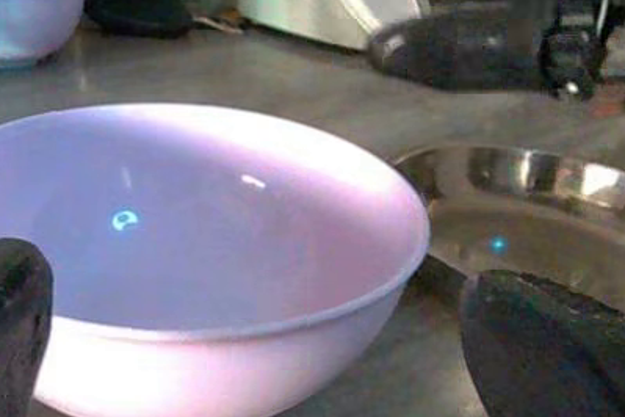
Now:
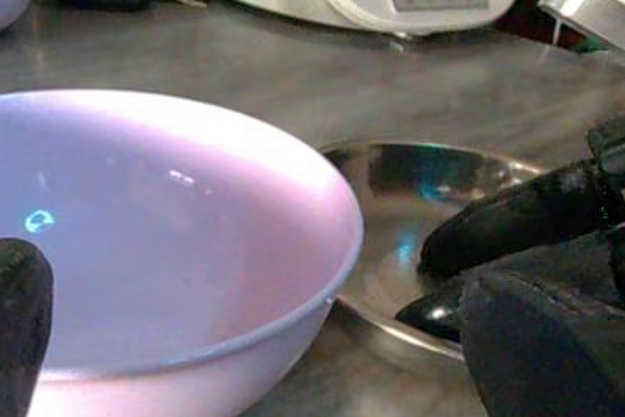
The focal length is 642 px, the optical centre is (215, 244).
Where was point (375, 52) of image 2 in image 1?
[407, 76]
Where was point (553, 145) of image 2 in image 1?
hidden
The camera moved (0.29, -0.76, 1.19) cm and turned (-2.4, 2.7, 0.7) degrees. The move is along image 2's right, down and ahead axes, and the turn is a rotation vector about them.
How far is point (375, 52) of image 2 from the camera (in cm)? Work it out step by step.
In image 1: (407, 76)
Lens distortion: small
Corrected for the turn = (407, 76) rotated by (2.4, -2.7, -0.7) degrees = (374, 47)
Parallax in y = 47 - 52 = -5 px, too small to triangulate
Depth ≈ 51.9 cm
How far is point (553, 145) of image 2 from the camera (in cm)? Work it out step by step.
In image 1: hidden, so can't triangulate
Depth ≈ 38.1 cm
